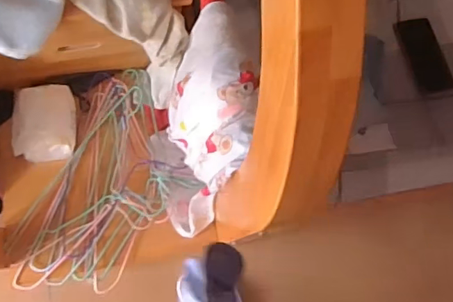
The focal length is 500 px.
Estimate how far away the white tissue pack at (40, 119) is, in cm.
97.1
